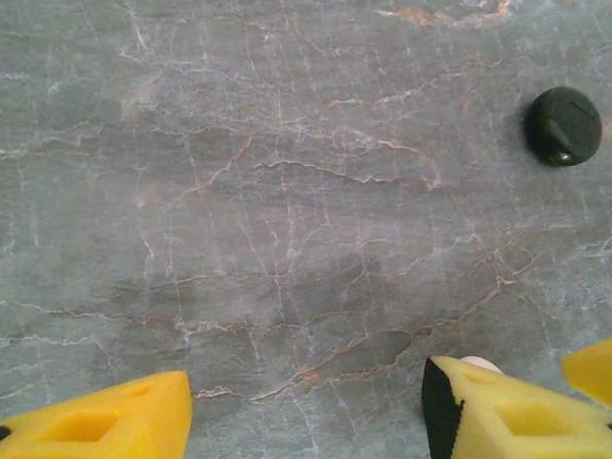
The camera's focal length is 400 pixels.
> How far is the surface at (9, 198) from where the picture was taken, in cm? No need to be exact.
It's roughly 15 cm from the lens.
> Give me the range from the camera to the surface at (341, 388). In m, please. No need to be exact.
0.19 m or so.
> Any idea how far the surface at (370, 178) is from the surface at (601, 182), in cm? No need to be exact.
Around 18 cm.
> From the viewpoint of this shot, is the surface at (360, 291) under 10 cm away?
No
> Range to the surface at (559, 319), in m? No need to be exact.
Its depth is about 0.24 m.
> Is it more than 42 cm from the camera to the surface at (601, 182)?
No
